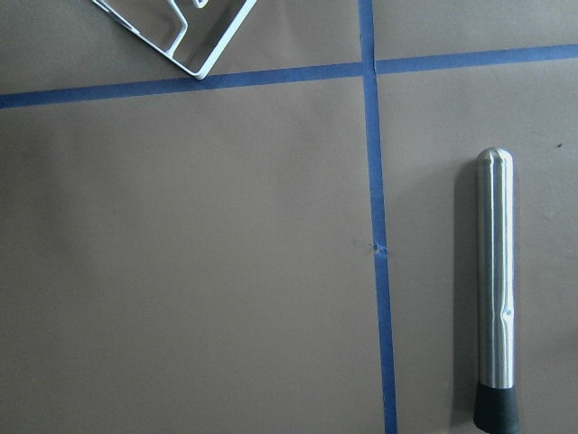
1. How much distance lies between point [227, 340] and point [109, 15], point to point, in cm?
25.6 cm
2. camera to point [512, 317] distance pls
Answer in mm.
306 mm
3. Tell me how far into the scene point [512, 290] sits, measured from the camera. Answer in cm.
30.6 cm
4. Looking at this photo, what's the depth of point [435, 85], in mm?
307 mm
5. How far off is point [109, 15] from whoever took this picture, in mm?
304 mm
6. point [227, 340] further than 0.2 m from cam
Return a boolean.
true
